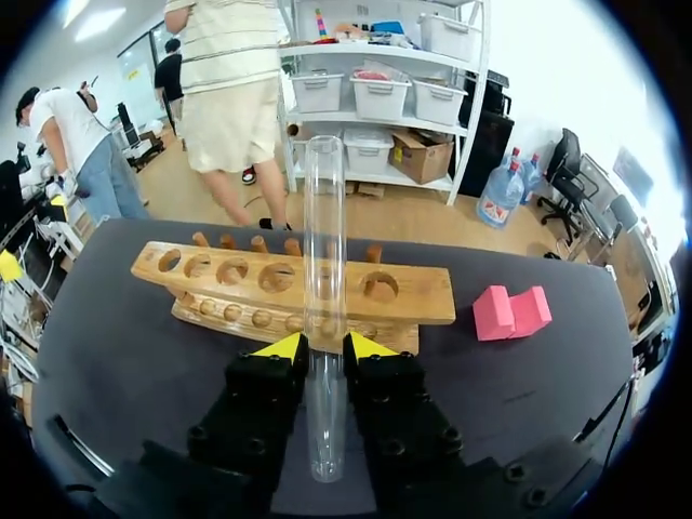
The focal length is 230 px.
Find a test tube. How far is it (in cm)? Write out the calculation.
Location: (325, 184)
Edge pixels: (305, 309), (345, 309)
Span in the image = 345 - 305 = 40 px
Actual span ≈ 1.9 cm
Distance from the camera = focal length × actual span / span in the image = 230 × 1.9 / 40 = 10.9 cm
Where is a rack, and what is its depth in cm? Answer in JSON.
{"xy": [337, 56], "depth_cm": 115.0}
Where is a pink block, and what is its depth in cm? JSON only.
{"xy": [493, 316], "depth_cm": 15.9}
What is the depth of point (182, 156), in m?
2.328
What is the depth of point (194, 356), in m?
0.174
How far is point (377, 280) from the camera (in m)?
0.133
